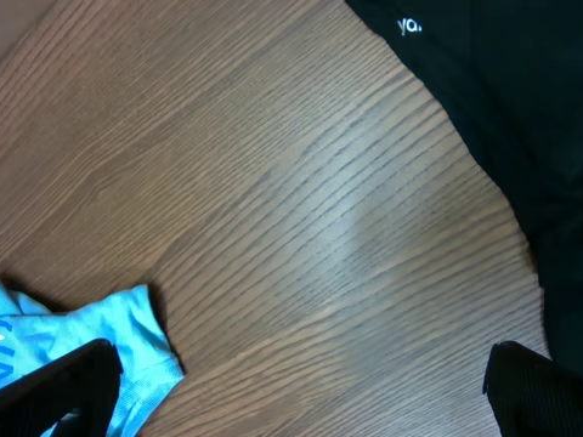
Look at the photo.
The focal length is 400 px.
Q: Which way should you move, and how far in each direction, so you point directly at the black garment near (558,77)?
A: Right: 17.0 cm / up: 4.8 cm.
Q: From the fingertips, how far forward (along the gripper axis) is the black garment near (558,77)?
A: 20.6 cm.
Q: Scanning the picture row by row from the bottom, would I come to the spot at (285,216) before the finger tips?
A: No.
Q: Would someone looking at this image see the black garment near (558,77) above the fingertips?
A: Yes.
